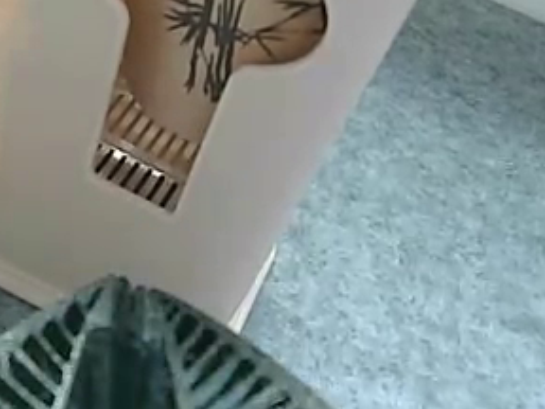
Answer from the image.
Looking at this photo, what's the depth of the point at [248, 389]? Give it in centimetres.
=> 10.8
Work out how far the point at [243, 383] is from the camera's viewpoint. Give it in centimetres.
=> 10.9
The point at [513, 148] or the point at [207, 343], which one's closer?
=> point at [207, 343]
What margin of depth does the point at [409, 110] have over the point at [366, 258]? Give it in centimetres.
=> 6.5
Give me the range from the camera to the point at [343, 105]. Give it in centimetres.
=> 16.9
